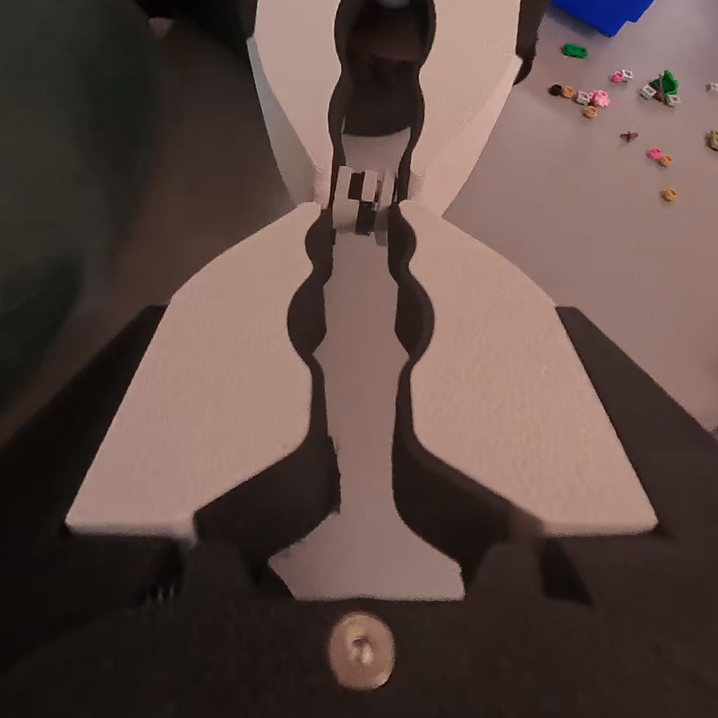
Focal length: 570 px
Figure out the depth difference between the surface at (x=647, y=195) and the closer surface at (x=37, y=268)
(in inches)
5.4 inches
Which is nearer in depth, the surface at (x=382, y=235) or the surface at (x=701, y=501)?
the surface at (x=701, y=501)
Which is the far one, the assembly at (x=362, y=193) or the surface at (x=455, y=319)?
the assembly at (x=362, y=193)
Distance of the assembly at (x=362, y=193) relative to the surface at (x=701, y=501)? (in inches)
3.9 inches
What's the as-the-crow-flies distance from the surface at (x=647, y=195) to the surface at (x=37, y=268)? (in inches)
12.9 inches
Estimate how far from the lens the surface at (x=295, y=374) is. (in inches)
3.3 inches
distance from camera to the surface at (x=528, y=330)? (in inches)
3.6 inches
